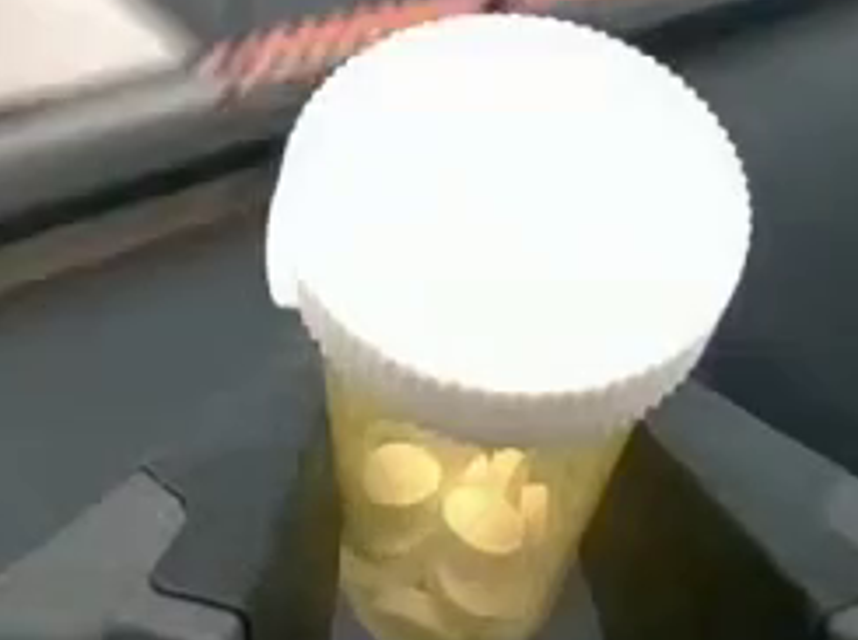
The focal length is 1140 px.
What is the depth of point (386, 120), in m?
0.072
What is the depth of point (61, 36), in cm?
201.9
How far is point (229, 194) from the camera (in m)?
0.315
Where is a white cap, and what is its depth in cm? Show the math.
Location: (509, 232)
Edges: (298, 122), (711, 329)
Apparent size = √((711 - 298)² + (329 - 122)²) = 462 px
Physical size ≈ 2.8 cm
Distance from the camera = focal length × physical size / apparent size = 1140 × 2.8 / 462 = 6.9 cm
